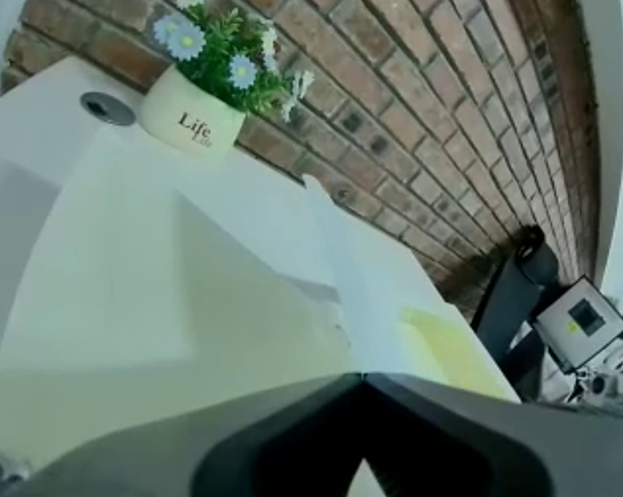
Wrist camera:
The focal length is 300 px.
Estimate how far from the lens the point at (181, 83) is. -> approximately 29.3 cm
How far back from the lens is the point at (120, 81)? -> approximately 34.1 cm
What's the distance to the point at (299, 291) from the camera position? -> approximately 31.8 cm
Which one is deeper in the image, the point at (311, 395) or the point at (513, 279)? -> the point at (513, 279)
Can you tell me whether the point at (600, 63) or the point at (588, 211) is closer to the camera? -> the point at (600, 63)
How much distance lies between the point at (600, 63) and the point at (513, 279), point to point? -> approximately 73.1 cm
